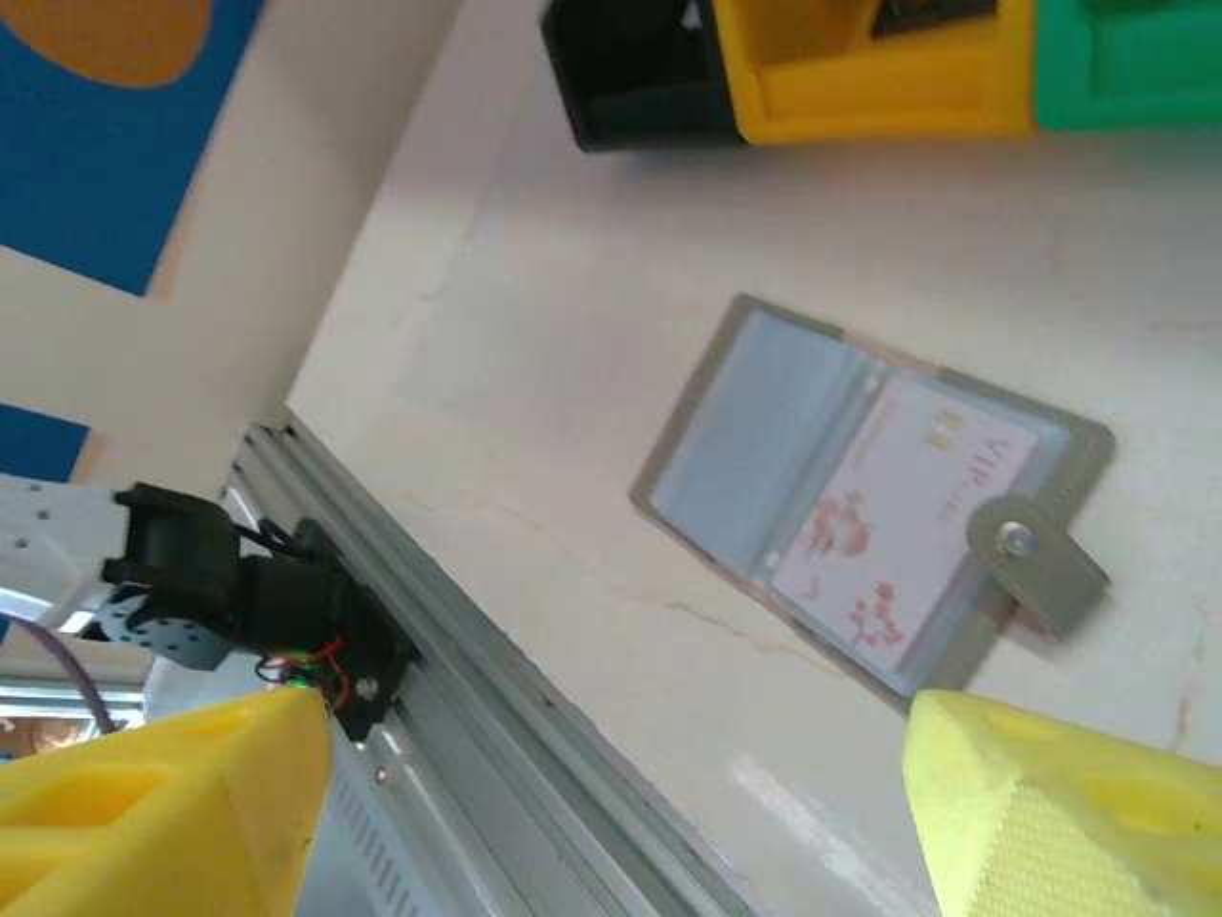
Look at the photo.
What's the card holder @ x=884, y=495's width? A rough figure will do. My estimate is 4 inches.
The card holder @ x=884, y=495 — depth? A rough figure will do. Close to 10 inches.
